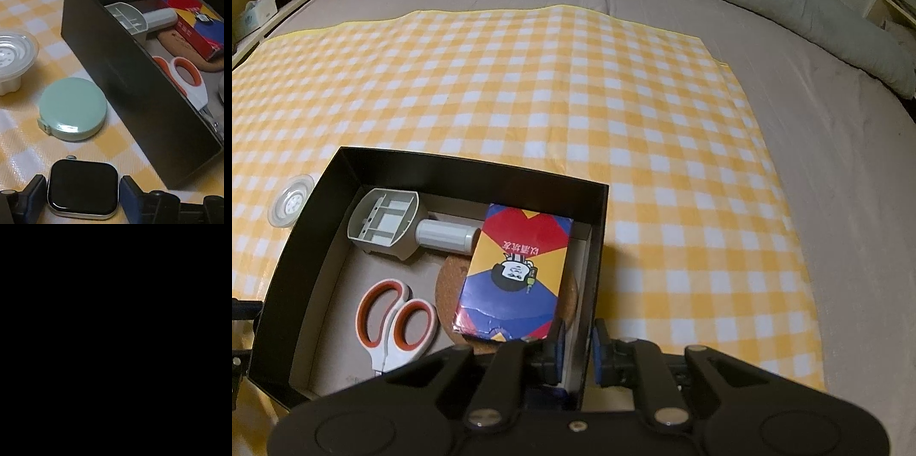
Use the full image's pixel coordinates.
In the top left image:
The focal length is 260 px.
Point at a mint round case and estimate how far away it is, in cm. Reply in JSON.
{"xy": [73, 109], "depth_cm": 18.8}
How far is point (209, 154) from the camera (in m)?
0.126
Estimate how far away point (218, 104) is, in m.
0.224
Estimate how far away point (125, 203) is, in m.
0.130
